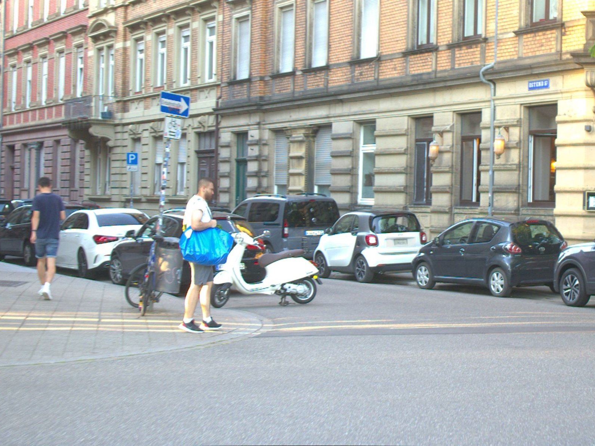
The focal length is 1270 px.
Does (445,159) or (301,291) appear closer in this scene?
(301,291)

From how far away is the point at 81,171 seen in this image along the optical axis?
56.0 metres

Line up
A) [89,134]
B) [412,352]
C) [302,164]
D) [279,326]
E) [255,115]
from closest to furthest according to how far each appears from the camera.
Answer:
[412,352] < [279,326] < [302,164] < [255,115] < [89,134]

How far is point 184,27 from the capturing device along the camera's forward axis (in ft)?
150

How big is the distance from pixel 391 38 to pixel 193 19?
13571mm

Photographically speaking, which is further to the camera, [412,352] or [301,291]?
[301,291]

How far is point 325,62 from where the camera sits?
121 ft

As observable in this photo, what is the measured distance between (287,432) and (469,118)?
74.9ft

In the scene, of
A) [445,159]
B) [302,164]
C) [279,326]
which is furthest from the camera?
[302,164]

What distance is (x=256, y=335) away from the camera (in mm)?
15575

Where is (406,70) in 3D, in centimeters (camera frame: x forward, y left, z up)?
(3272, -281, 391)

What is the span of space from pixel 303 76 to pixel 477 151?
8.69 meters

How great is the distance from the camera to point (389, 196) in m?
33.4

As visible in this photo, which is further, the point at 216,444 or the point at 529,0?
the point at 529,0

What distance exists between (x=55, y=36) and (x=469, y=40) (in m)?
32.8

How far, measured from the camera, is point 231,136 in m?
42.0

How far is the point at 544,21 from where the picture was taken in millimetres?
27710

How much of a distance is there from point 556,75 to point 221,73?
1874 centimetres

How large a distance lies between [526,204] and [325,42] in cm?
1095

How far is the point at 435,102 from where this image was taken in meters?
31.5

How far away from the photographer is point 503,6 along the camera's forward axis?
29063 mm

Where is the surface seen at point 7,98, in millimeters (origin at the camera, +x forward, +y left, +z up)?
(68057, 15495, 6613)

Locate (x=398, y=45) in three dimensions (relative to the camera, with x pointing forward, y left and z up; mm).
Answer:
(33109, -2611, 4575)
